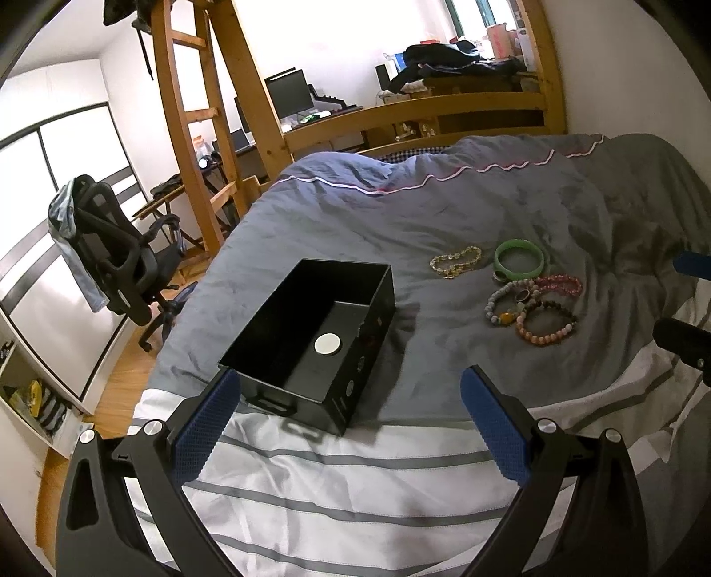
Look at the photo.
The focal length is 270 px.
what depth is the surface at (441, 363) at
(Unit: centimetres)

25.0 centimetres

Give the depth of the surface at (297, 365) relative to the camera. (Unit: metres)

0.298 metres

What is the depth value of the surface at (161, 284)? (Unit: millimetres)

1154 millimetres

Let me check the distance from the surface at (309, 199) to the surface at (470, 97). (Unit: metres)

0.706 metres

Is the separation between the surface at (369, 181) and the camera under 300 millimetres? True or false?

false

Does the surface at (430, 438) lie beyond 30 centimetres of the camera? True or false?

false

